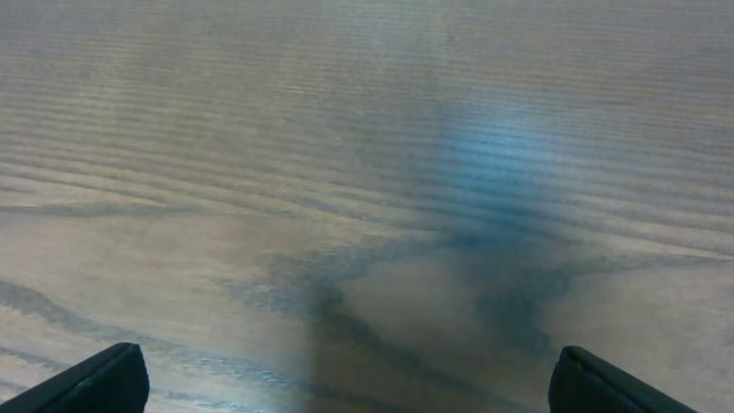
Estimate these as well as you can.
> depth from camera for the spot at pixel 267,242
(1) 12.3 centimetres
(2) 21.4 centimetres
2
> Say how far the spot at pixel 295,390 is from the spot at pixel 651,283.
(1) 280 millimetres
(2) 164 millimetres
2
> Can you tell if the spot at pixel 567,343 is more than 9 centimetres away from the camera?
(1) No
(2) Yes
2
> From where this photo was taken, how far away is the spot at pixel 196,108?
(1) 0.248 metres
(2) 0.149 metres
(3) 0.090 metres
1
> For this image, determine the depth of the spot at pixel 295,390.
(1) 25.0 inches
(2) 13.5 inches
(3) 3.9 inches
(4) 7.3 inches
4
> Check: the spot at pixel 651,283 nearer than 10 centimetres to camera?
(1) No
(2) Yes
1
